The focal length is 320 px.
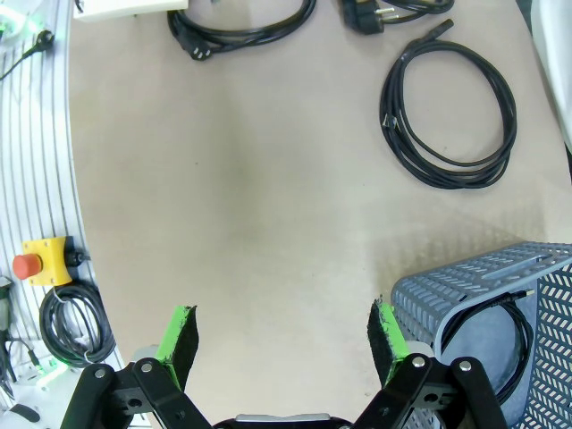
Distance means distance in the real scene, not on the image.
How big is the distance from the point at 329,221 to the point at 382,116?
11.6 centimetres

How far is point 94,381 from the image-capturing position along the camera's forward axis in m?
0.077

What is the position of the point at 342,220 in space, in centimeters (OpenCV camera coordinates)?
(5.5, -0.1, 30.8)

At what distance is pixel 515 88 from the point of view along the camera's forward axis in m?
0.301

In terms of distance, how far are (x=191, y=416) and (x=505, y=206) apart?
0.370 m

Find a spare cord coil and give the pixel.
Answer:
(76, 326)

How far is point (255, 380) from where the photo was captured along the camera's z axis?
0.317 m

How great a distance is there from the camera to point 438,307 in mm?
203

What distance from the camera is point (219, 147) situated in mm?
303

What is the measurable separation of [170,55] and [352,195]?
239 mm

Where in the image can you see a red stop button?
[35, 264]

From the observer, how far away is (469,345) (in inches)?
12.39

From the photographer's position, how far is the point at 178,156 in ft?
0.993

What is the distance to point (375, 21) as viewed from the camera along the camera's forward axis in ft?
0.877

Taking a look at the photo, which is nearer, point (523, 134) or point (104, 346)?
point (523, 134)

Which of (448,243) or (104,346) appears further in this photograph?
(104,346)

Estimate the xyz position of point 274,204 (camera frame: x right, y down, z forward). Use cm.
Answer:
(-1.0, -1.6, 30.6)

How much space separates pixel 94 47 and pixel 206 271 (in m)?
0.291

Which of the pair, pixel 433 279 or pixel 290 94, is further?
pixel 290 94
